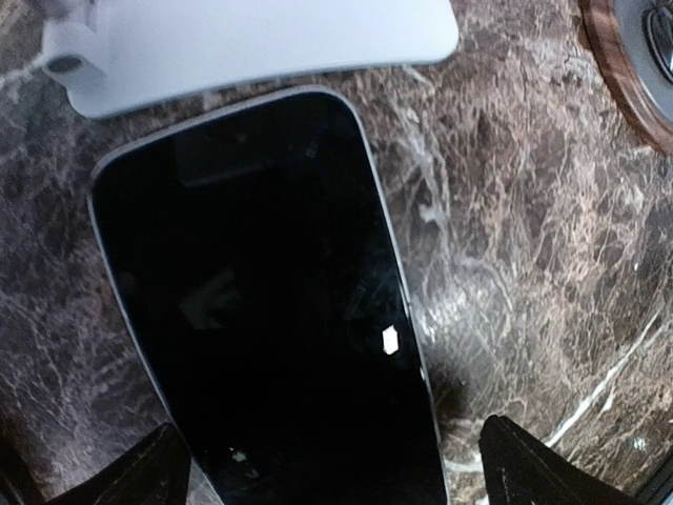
The camera's distance to the surface at x=474, y=135 comes out to 9.6cm.
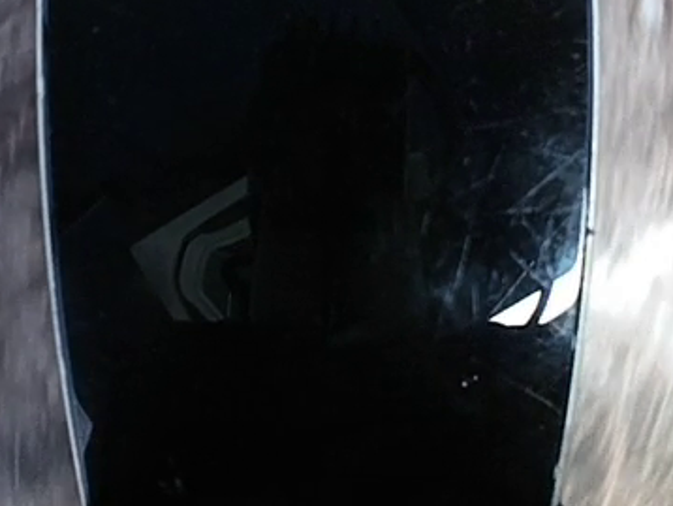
The camera's distance to the surface at x=179, y=335 comes out to 8.5cm.
